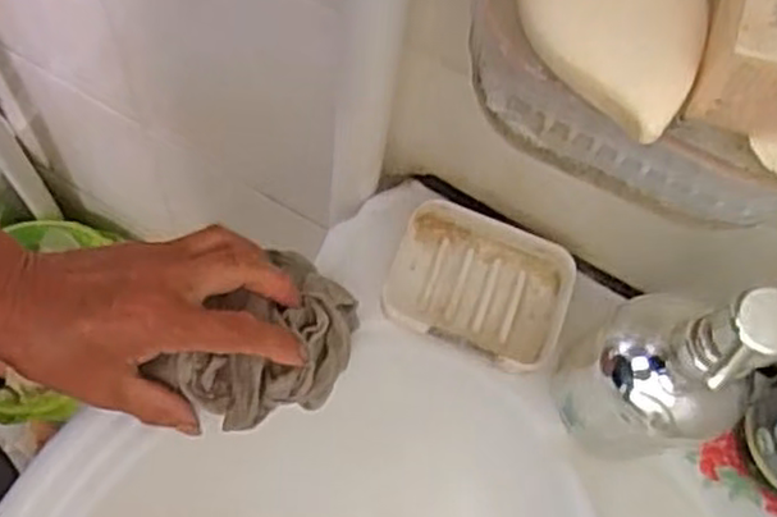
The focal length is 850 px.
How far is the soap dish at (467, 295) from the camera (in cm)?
52.9
